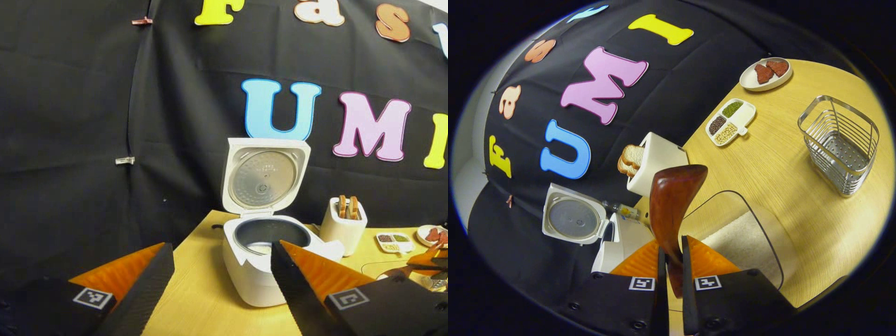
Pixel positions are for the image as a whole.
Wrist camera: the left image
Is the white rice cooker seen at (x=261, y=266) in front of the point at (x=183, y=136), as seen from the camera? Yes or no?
Yes
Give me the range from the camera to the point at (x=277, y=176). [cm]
62.0 cm
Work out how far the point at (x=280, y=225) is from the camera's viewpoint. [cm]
63.9 cm
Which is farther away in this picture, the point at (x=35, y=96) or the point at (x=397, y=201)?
The point at (x=397, y=201)
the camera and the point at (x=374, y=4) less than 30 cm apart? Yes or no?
No
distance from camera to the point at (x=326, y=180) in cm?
88.6 cm
